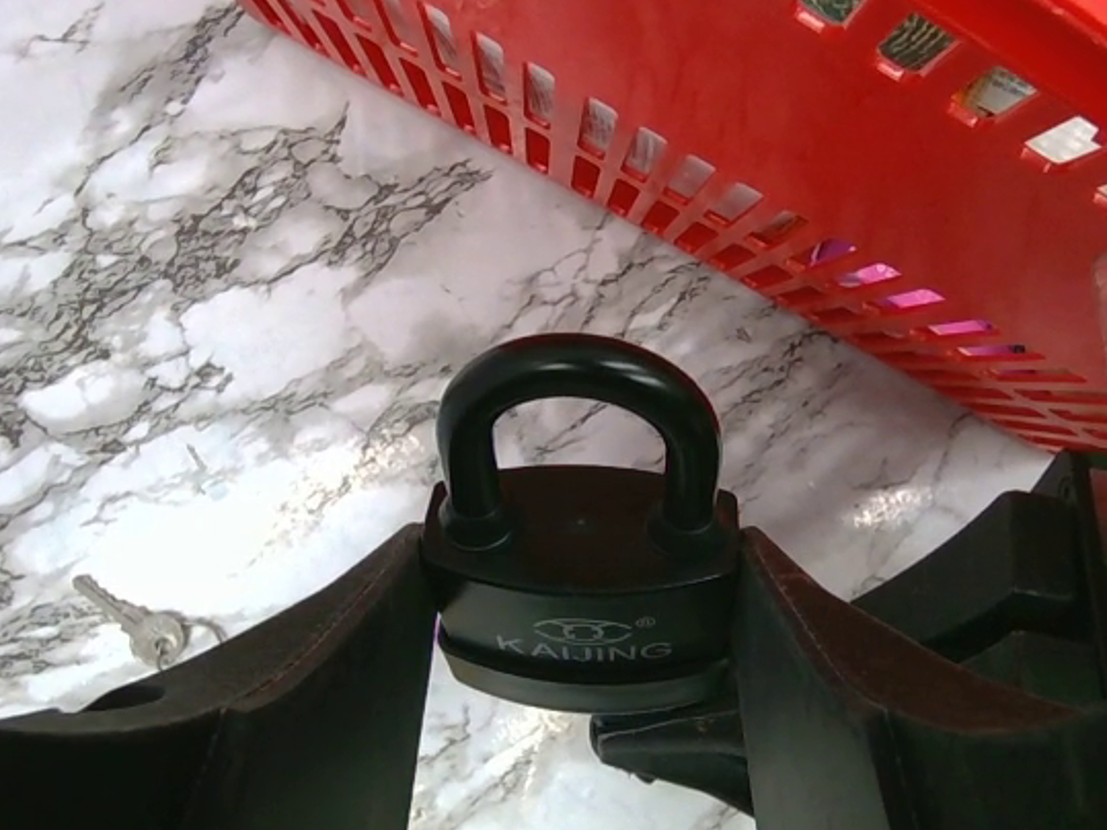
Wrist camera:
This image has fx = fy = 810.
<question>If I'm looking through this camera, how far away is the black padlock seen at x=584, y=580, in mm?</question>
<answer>Around 127 mm.</answer>
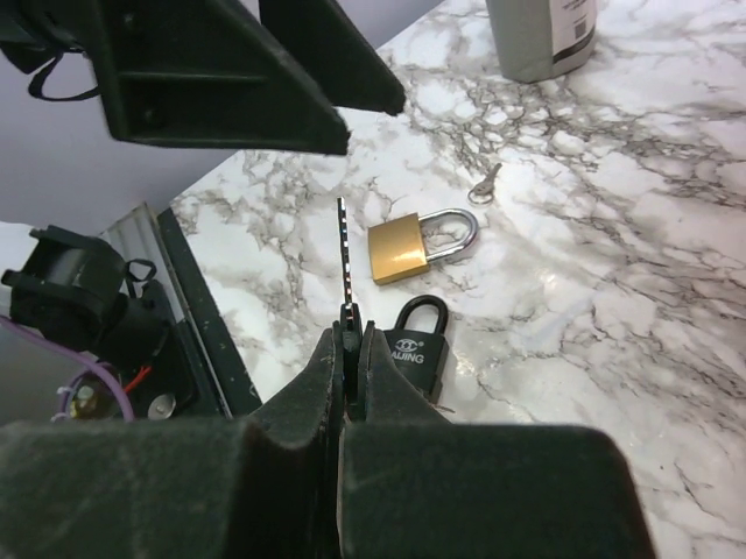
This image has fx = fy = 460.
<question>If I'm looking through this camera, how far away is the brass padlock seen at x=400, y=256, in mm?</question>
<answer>Around 404 mm.</answer>
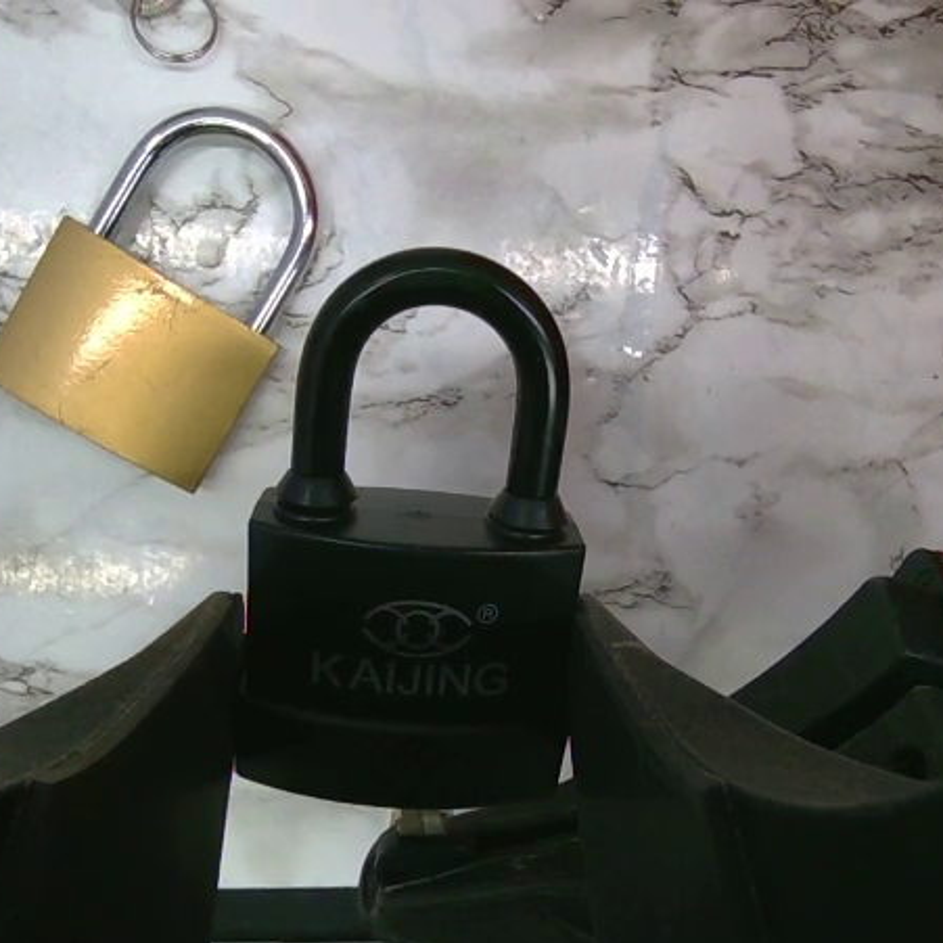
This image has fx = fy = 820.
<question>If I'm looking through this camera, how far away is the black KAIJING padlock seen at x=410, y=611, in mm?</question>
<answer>Around 124 mm.</answer>
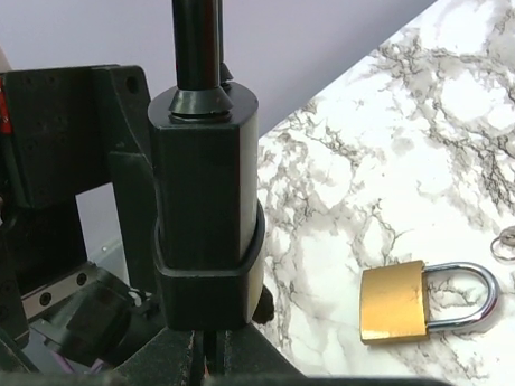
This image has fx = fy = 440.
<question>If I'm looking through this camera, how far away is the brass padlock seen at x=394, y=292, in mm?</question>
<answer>Around 346 mm.</answer>
